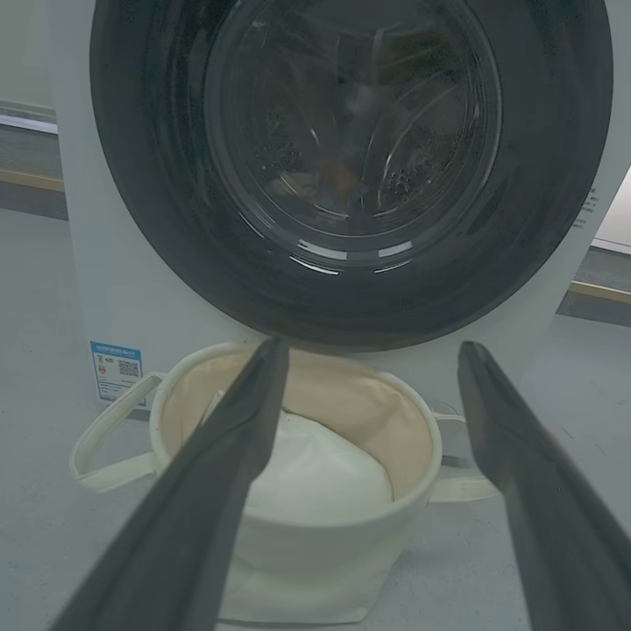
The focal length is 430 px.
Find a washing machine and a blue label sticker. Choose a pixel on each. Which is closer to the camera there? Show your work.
Washing machine: pixel (349, 159), depth ≈ 49.2 cm
Blue label sticker: pixel (116, 360), depth ≈ 60.9 cm
Comparison: 49.2 < 60.9
Answer: washing machine
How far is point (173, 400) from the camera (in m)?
0.476
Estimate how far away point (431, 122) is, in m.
0.458
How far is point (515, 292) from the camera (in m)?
0.500
